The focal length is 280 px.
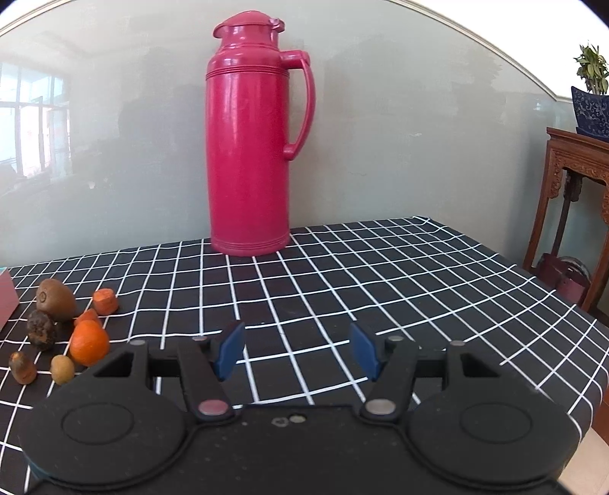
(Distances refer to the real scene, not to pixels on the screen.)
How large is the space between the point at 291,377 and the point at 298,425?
184 mm

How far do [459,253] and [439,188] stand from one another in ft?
0.948

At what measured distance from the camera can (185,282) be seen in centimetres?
36.2

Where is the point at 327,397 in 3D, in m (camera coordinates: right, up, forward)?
(0.023, -0.109, 0.205)

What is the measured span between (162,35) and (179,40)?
3.8 centimetres

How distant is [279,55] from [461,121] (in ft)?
1.799

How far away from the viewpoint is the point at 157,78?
15.31 inches

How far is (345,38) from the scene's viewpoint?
0.454 m

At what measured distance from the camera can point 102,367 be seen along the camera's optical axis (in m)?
0.066

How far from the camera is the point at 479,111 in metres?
0.617

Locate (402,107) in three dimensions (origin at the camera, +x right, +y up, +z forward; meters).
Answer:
(0.240, 0.347, 0.552)

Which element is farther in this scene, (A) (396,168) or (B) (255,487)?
(A) (396,168)

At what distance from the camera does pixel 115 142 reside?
1.344 ft

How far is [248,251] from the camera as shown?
43.8cm

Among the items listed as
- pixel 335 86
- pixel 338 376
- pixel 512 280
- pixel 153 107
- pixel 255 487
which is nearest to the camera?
pixel 255 487

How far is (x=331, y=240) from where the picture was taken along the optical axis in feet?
1.661

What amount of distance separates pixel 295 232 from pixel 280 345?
1.022ft

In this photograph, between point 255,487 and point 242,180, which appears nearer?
point 255,487

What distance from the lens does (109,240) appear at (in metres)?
0.471

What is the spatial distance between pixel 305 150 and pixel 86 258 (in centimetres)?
47.3

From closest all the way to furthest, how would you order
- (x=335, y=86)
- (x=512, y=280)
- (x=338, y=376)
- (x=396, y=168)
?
(x=338, y=376)
(x=512, y=280)
(x=335, y=86)
(x=396, y=168)

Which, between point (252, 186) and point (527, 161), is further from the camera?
point (527, 161)

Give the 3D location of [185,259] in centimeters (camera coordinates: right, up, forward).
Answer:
(-17.8, 0.0, 42.5)
